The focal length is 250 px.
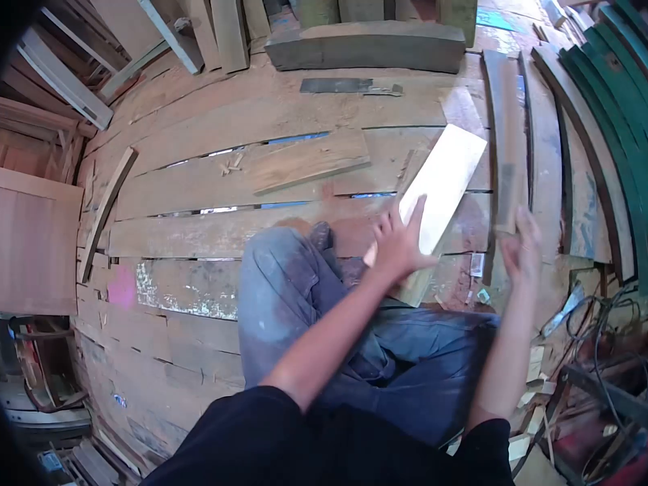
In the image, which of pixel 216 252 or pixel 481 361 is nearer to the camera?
pixel 481 361

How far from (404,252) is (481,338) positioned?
0.244 metres

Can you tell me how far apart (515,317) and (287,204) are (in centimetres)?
59.5

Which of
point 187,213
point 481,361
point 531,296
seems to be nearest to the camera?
point 531,296

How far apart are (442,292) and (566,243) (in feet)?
1.325

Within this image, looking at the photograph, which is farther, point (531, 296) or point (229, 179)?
point (229, 179)

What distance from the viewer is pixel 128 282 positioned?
853 mm

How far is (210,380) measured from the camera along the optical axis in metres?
0.702

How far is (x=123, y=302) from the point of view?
864 millimetres

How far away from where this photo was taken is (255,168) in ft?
2.155

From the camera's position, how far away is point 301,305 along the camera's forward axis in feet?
1.273

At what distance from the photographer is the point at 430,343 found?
0.445 meters

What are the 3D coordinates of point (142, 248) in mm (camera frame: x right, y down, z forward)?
(-750, 24, 817)

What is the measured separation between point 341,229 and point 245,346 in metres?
0.364

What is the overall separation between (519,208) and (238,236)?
0.671 metres

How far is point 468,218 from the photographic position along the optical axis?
0.541m

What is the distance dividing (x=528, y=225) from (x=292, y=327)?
1.349 ft

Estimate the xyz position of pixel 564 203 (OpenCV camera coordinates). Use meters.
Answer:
(0.688, -0.110, 0.451)

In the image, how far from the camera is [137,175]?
34.21 inches

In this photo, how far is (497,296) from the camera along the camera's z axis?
1.679 ft

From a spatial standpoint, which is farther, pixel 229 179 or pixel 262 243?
pixel 229 179

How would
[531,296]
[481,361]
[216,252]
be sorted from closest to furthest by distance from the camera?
[531,296], [481,361], [216,252]

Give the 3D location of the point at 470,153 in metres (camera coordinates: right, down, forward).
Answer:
(0.322, -0.199, 0.456)
